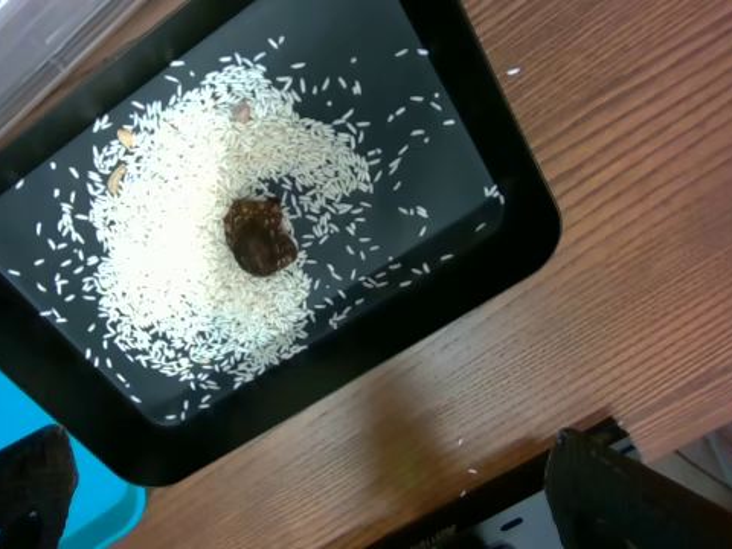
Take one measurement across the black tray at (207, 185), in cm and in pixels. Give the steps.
Real size ≈ 19.6 cm
Edges: (128, 50), (328, 391)
Size in the image = √((328 - 128)² + (391 - 50)²) = 395 px
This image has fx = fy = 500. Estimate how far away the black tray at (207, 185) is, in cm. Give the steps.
Distance = focal length · real size / size in the image = 500 · 19.6 / 395 = 24.8 cm
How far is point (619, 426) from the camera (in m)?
0.336
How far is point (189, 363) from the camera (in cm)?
29.7
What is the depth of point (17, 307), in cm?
27.2
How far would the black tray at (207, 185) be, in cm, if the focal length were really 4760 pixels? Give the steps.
Distance = focal length · real size / size in the image = 4760 · 19.6 / 395 = 236.2 cm
